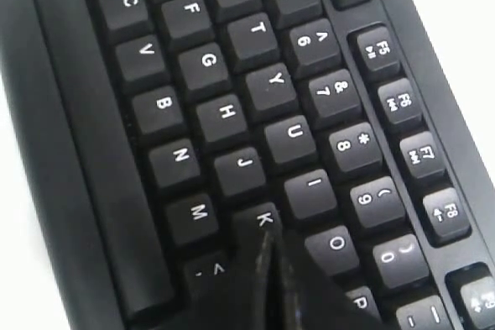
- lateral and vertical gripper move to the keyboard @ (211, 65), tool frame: 0.8 in left and 2.2 in up
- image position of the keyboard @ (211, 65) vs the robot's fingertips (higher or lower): higher
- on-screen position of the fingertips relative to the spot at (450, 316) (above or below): above
